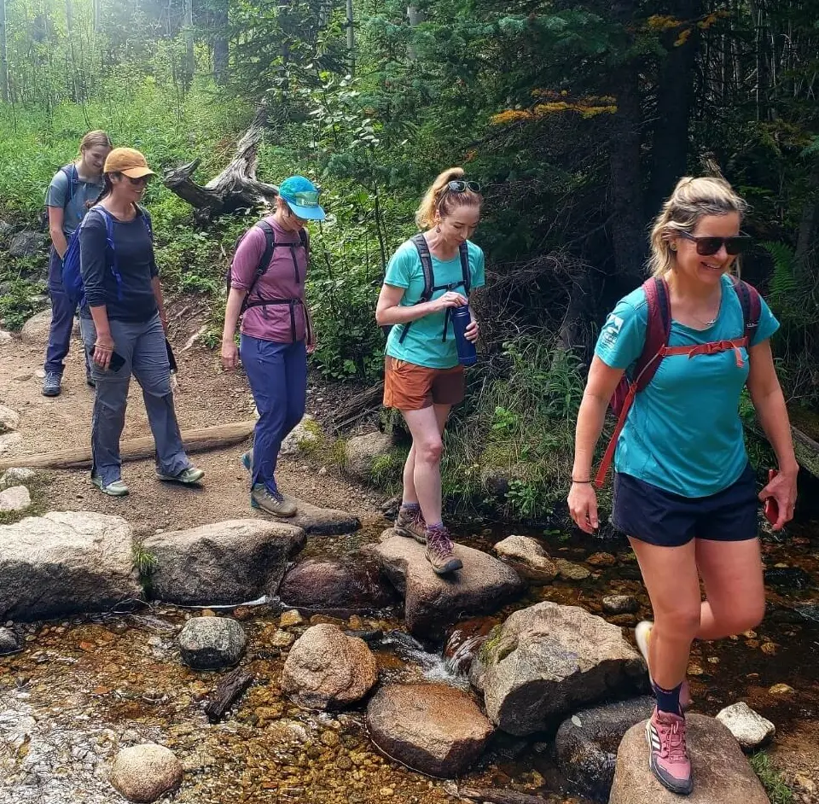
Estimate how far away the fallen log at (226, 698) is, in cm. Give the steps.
Opposite edges: (251, 670), (209, 721)
Physical span ≈ 34.5 cm
Span in pixels = √((251 − 209)² + (721 − 670)²) = 66 px
Focal length ≈ 780 px
Depth = focal length × physical span / span in pixels = 780 × 34.5 / 66 = 407.7 cm
